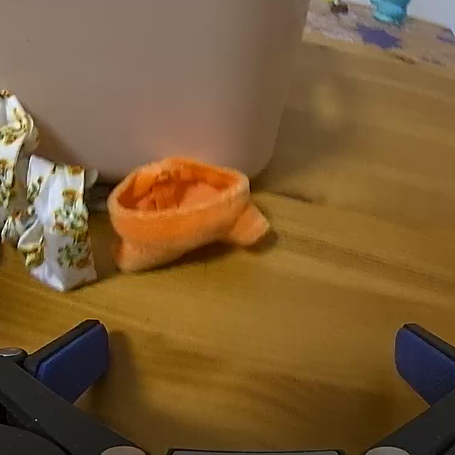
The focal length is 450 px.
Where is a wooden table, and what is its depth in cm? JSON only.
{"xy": [350, 192], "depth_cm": 23.5}
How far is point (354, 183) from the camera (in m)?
0.242
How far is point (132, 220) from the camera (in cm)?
16.2
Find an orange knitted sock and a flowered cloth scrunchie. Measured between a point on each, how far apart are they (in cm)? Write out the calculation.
Orange knitted sock: at (183, 207), depth ≈ 16.8 cm
Flowered cloth scrunchie: at (33, 186), depth ≈ 15.0 cm
Offset in the image plane ≈ 5.5 cm
Depth offset = 16.8 − 15.0 = 1.8 cm
Distance = √(offset in the image plane² + depth offset²) = √(5.5² + 1.8²) = 5.8 cm
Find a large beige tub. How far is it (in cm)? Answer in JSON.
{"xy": [67, 42], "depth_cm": 14.9}
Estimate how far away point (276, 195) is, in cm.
22.6
